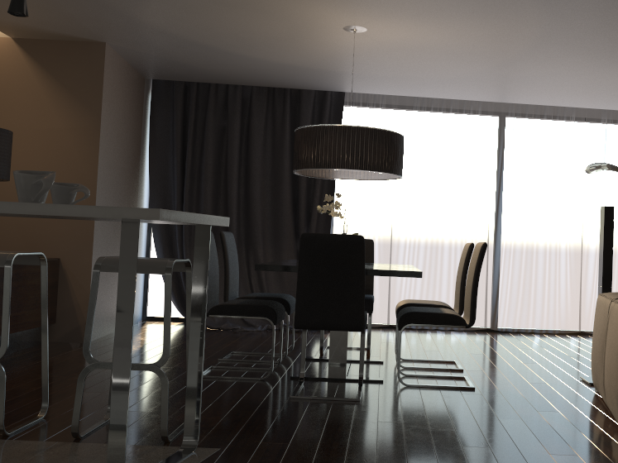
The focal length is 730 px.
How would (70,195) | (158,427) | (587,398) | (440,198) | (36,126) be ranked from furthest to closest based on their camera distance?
(440,198), (36,126), (587,398), (158,427), (70,195)

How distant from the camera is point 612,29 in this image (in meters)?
4.85

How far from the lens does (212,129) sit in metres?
7.81

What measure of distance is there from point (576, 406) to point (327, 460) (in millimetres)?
1908

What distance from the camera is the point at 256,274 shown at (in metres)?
7.82

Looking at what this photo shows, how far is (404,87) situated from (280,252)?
7.18 ft

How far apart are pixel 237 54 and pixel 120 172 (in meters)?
1.59

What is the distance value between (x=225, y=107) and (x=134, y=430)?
4931 millimetres

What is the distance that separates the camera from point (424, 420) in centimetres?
381

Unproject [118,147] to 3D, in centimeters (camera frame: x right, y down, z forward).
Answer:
(-171, -76, 684)

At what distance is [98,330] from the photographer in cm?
653

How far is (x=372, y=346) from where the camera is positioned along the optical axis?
21.6ft

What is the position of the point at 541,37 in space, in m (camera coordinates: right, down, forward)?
(1.71, -1.43, 5.18)

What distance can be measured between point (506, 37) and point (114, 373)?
12.8ft

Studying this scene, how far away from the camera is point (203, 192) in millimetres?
7762

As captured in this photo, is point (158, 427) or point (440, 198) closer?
point (158, 427)

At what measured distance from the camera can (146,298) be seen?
26.5ft

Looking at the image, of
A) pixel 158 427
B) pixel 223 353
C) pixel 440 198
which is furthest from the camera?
pixel 440 198

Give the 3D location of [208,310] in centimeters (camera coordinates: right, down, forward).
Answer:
(-65, 52, 492)

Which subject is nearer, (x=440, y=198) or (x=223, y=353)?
(x=223, y=353)

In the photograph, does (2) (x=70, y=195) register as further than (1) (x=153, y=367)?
No

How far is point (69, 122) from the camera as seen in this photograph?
20.7ft

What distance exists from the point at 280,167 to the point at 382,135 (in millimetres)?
2943
